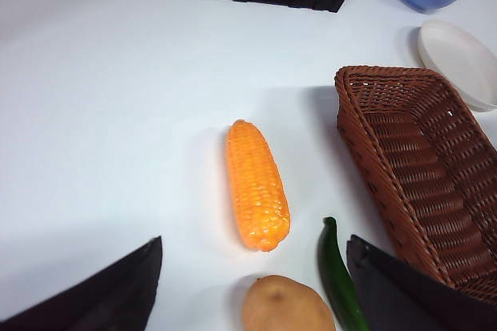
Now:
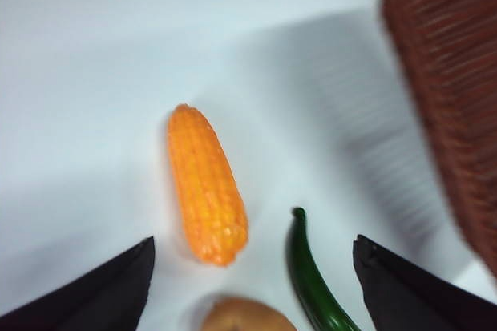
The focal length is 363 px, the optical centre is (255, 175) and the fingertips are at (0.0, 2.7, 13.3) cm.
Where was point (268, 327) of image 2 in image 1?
[306, 296]
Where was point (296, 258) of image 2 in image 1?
[326, 257]
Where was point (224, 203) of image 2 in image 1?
[273, 196]
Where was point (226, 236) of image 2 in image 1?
[273, 223]
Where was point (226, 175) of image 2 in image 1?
[275, 175]
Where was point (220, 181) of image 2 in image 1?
[270, 179]
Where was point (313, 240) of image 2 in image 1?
[342, 245]
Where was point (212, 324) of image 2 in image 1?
[259, 288]
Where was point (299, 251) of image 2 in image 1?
[329, 250]
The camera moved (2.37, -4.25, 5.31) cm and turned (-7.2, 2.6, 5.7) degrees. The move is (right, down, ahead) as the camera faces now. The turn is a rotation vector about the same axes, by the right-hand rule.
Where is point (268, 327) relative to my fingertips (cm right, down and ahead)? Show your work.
Same point in image 1: (306, 296)
Lens distortion: small
Corrected for the turn = (306, 296) rotated by (7.2, -2.6, -5.7) degrees = (297, 242)
Disparity in y = 242 - 327 = -85 px
Pixels from centre = 242 - 175 = 67 px
Depth = (focal length * move down - pixels from centre * move ahead) / disparity = (363 * (-4.25) - 67 * 5.31) / (-85) = (-1542.75 - 355.77) / (-85) = -1898.52 / (-85) = 22.3 cm
Right of the camera = (x - centre x) * depth / focal length = (268 - 255) * 22.3 / 363 = 0.8 cm
Down from the camera = (y - centre y) * depth / focal length = (327 - 175) * 22.3 / 363 = 9.3 cm
Offset = (right, down, depth) - fingertips = (0.8, 9.3, 22.3) - (0.0, 2.7, 13.3) = (0.8, 6.6, 9.0) cm
Between the fingers? no
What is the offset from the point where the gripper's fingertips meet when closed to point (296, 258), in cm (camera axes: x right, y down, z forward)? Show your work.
Same point in image 1: (326, 257)
Lens distortion: small
Corrected for the turn = (326, 257) rotated by (7.2, -2.6, -5.7) degrees = (313, 203)
Disparity in y = 203 - 258 = -55 px
Pixels from centre = 203 - 175 = 28 px
Depth = (focal length * move down - pixels from centre * move ahead) / disparity = (363 * (-4.25) - 28 * 5.31) / (-55) = (-1542.75 - 148.68) / (-55) = -1691.43 / (-55) = 30.8 cm
Right of the camera = (x - centre x) * depth / focal length = (296 - 255) * 30.8 / 363 = 3.5 cm
Down from the camera = (y - centre y) * depth / focal length = (258 - 175) * 30.8 / 363 = 7.0 cm
Offset = (right, down, depth) - fingertips = (3.5, 7.0, 30.8) - (0.0, 2.7, 13.3) = (3.5, 4.3, 17.5) cm
Between the fingers? no
